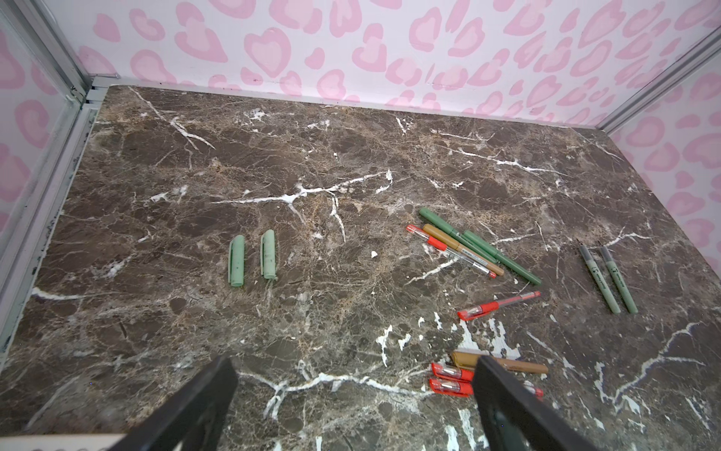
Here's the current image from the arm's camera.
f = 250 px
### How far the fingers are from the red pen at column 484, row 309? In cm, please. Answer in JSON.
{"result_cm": 31.5}

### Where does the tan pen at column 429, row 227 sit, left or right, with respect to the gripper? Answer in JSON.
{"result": "right"}

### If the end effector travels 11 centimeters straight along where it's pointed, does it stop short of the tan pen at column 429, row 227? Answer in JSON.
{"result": true}

